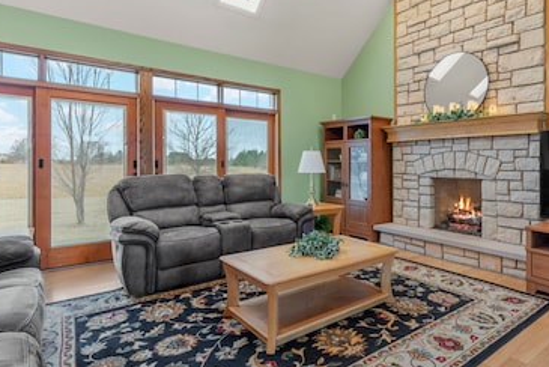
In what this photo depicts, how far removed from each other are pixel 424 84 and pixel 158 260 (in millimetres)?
3658

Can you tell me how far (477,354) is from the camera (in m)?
1.97

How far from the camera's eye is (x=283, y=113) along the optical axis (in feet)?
17.9

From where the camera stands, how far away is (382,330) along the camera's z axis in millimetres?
2335

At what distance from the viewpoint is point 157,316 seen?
2.84 m

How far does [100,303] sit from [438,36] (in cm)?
450

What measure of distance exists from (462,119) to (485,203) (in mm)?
971

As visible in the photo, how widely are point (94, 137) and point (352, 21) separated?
12.0 ft

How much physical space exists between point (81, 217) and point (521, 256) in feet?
15.0

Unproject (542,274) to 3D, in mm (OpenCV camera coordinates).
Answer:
(2237, 757, 2657)

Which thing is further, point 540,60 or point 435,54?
point 435,54

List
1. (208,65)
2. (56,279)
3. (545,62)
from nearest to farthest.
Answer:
(545,62) → (56,279) → (208,65)

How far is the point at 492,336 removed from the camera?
7.04ft

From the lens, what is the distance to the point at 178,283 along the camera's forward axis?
334cm

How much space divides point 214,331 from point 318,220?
3165mm

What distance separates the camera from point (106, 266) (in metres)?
4.27

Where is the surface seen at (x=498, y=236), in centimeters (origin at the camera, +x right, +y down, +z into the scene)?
(241, 57, 347)

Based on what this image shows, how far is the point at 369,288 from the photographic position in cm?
277

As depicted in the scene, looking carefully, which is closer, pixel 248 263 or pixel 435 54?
pixel 248 263

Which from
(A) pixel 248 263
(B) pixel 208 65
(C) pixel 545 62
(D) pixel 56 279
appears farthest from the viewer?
(B) pixel 208 65

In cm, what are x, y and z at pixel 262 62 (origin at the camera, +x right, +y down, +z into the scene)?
(-11, -178, 519)

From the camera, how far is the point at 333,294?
8.97 feet
